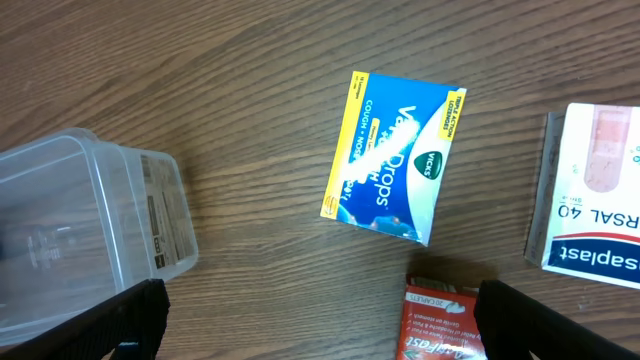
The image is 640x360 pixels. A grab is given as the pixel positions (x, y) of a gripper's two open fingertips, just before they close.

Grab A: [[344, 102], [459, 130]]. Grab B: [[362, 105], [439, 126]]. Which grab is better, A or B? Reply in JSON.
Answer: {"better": "A", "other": "too_narrow"}

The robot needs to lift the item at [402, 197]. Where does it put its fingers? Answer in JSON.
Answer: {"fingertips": [[335, 145], [449, 170]]}

